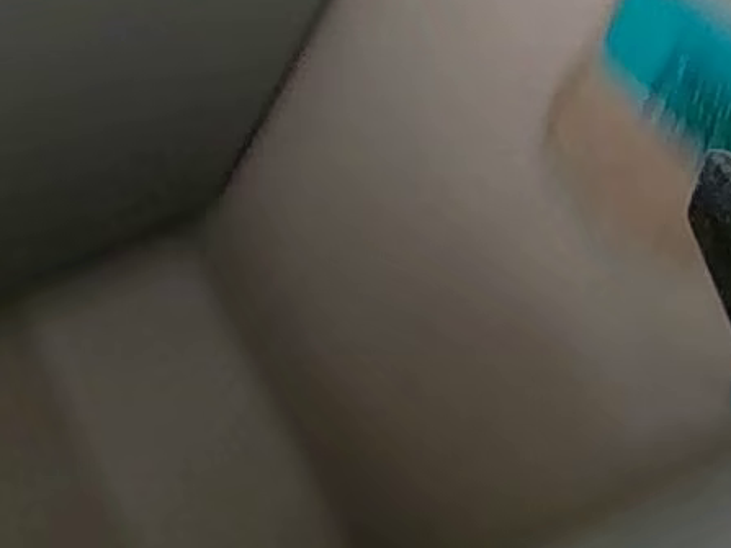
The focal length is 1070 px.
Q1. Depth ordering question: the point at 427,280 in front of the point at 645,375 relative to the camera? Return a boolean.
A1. False

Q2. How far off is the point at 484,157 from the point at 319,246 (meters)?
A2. 0.128

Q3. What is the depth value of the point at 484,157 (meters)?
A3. 0.393

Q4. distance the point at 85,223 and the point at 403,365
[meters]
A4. 0.160

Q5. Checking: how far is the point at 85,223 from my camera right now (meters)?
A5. 0.490

